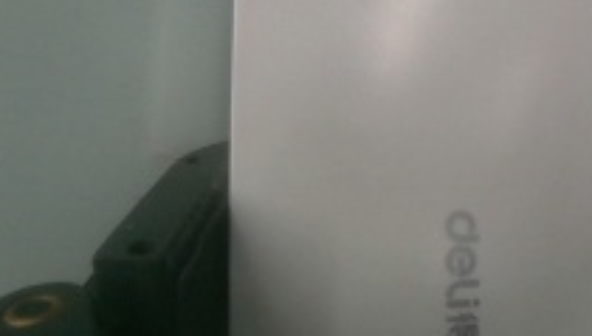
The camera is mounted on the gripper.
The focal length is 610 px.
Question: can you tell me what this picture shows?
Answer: a blurry close-up of a pale grey or white object with sideways grey lettering, in front of a dark part with a brassy ring at the lower left, against a plain greyish-green background.

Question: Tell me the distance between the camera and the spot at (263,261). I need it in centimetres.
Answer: 8.2

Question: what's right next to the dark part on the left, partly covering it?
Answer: a pale, flat-looking object

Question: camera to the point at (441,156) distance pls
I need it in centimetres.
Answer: 8.0

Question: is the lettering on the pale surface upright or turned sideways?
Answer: turned sideways

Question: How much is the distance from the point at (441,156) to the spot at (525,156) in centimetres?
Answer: 1.2

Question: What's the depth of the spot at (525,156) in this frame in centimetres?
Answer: 8.0

